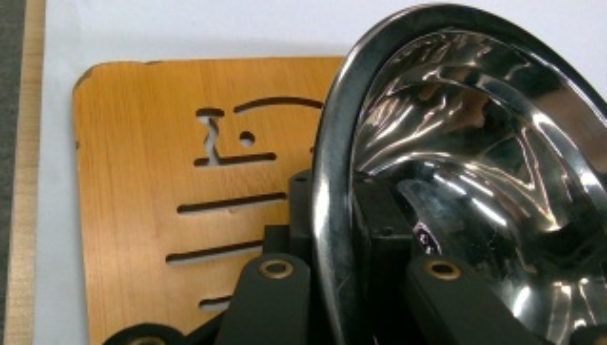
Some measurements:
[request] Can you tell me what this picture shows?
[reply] A black robotic gripper is at the rim of a shiny metal bowl, with a wooden board with cut-out slots lying on a white surface behind it.
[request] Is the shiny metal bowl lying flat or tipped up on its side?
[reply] Tipped up on its side
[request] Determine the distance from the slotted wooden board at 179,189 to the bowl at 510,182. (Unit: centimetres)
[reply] It's about 12.9 cm.
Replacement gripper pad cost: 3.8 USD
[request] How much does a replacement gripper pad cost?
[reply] A replacement gripper pad costs 3.8 USD.
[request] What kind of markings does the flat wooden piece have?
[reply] Cut-out slots and a face-like design
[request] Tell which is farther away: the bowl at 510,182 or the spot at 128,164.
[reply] The bowl at 510,182, by depth.
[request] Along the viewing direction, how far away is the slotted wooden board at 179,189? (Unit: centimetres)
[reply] 13.2 cm from the camera.
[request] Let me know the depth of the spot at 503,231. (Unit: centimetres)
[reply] About 16.3 cm from the camera.
